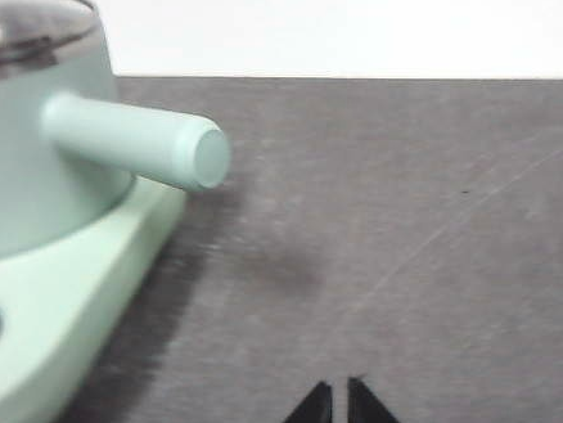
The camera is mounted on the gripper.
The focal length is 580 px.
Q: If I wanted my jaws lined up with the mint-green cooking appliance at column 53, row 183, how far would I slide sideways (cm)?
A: left by 13.4 centimeters
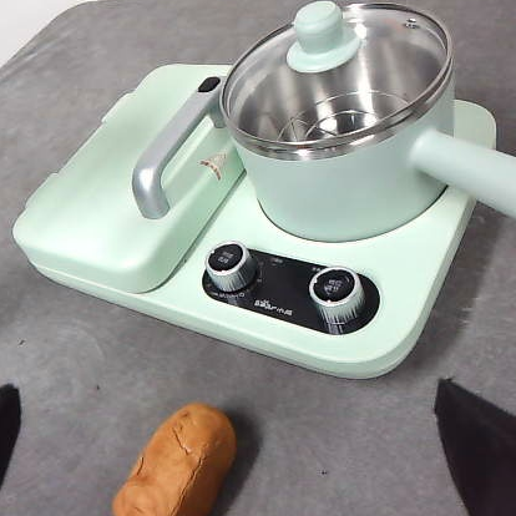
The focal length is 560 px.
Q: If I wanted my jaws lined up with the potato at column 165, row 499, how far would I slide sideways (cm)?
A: left by 3.8 centimeters
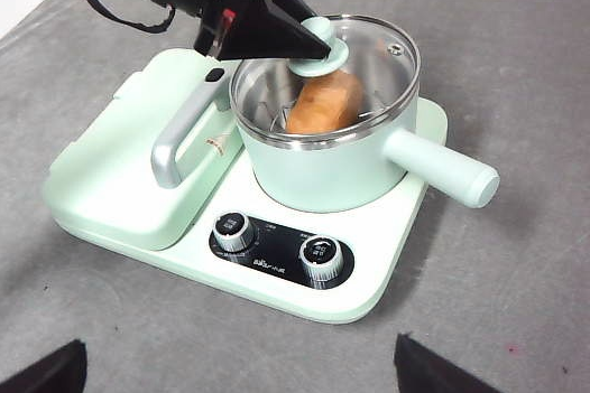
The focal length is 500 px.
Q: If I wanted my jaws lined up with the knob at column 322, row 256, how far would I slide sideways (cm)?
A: right by 6.5 centimeters
